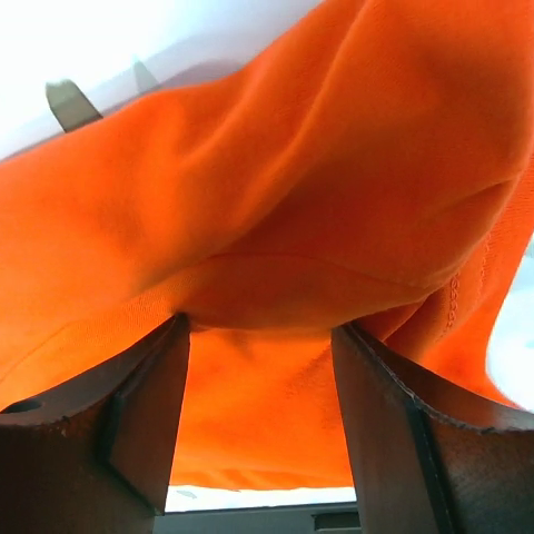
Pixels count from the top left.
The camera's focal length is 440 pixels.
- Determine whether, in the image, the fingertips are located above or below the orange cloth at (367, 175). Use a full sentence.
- In the image, the fingertips are below the orange cloth at (367, 175).
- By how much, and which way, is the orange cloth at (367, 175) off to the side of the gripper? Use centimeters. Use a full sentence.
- Compared with the fingertips, the orange cloth at (367, 175) sits off to the side by 2.6cm right.
